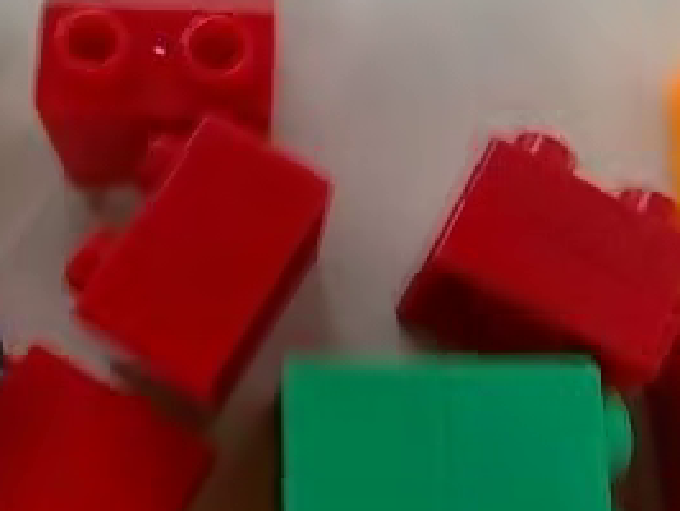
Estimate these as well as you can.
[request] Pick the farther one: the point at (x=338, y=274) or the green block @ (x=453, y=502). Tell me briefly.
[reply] the point at (x=338, y=274)
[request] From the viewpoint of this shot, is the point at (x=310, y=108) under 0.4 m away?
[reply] Yep.
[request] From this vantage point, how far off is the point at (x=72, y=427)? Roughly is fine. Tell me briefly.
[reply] The point at (x=72, y=427) sits about 0.12 m away.
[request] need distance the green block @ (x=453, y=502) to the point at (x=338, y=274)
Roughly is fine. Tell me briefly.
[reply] Close to 0.05 m.
